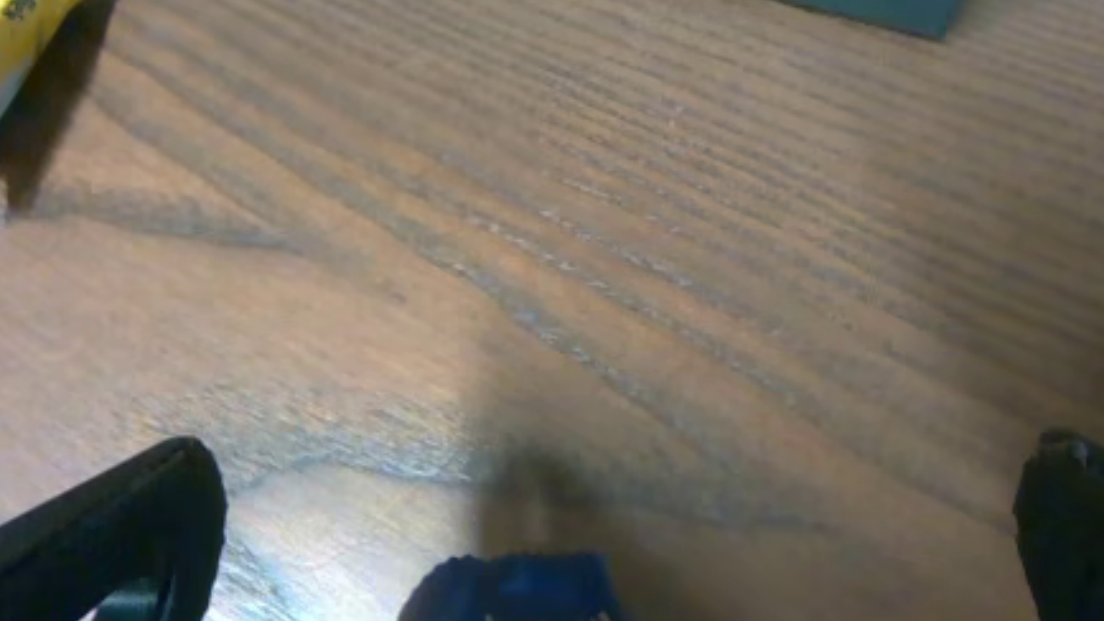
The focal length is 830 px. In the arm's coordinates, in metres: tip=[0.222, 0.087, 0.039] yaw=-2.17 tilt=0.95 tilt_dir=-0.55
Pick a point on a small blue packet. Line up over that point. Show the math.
Small blue packet: pixel (522, 604)
Spot straight below the gripper: (633, 550)
Error right in the image ≈ -0.015 m
Error up in the image ≈ -0.009 m
Image right, in the arm's axes = (cos(yaw), sin(yaw)) = (cos(-2.17), sin(-2.17)) = (-0.564, -0.826)
Image up, in the arm's axes = (-sin(yaw), cos(yaw)) = (0.826, -0.564)
Move = error right · image right + error up · image up = -0.015 · (-0.564, -0.826) + (-0.009) · (0.826, -0.564) = (0.001, 0.017) m
Target = tip + move = (0.222, 0.087) + (0.001, 0.017) = (0.223, 0.104) m
Length of the move = √(0.001² + 0.017²) = 0.017 m
Lined up already (within 0.02 m)? 0.017 < 0.02, so yes
